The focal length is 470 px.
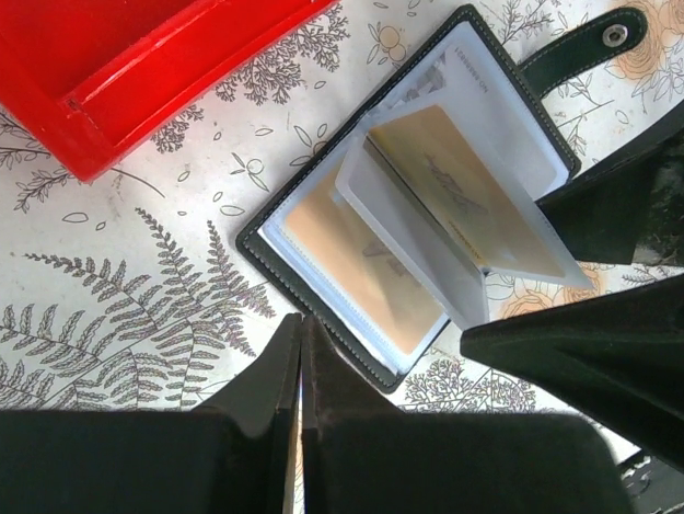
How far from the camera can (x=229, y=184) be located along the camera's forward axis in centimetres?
19.2

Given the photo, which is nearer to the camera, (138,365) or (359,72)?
(138,365)

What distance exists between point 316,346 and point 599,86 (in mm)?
238

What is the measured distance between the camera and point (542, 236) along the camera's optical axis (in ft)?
0.553

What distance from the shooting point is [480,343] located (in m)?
0.167

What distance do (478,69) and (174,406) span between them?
0.208 m

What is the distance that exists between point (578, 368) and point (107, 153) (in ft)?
0.541

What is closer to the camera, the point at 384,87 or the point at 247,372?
the point at 247,372

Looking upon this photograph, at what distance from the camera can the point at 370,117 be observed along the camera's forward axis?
0.670 ft

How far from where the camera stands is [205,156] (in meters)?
0.188

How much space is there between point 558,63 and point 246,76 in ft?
0.518

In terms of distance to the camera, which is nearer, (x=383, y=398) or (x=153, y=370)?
(x=383, y=398)

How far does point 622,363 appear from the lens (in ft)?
0.469

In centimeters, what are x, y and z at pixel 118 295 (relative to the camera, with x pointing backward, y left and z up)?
(-17.9, 8.8, -1.5)

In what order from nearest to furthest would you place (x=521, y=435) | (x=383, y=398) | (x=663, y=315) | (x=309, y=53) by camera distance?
(x=521, y=435)
(x=383, y=398)
(x=663, y=315)
(x=309, y=53)

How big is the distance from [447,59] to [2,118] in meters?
0.188

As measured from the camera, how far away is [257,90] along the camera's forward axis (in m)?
0.194

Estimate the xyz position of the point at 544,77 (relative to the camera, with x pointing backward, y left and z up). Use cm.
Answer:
(-24.4, -10.1, 9.0)

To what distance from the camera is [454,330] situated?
0.240 metres

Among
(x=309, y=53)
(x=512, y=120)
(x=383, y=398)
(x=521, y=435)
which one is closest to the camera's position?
(x=521, y=435)

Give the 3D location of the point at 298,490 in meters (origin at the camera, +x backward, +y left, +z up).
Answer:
(-0.208, 0.020, -0.105)

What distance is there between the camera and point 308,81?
0.661ft

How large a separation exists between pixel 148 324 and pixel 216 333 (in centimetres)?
2.8
